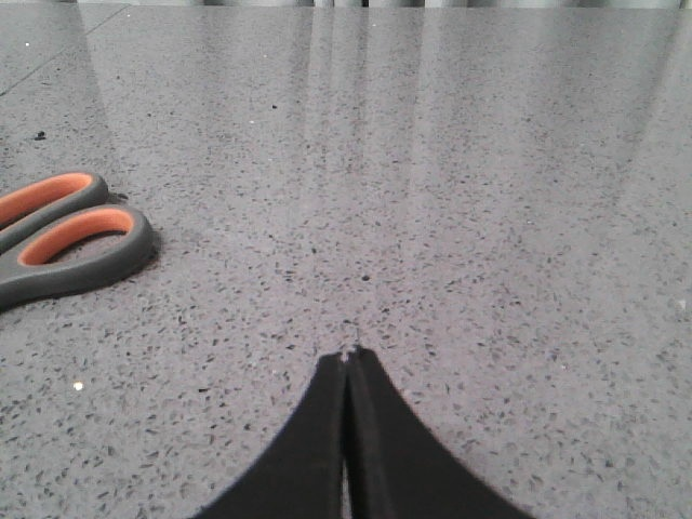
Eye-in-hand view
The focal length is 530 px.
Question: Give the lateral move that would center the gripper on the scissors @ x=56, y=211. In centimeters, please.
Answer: 12.1 cm to the left

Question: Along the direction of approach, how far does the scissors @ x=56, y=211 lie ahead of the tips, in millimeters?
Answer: 117 mm

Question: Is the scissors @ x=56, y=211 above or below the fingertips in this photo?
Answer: above

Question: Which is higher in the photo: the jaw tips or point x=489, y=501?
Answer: the jaw tips

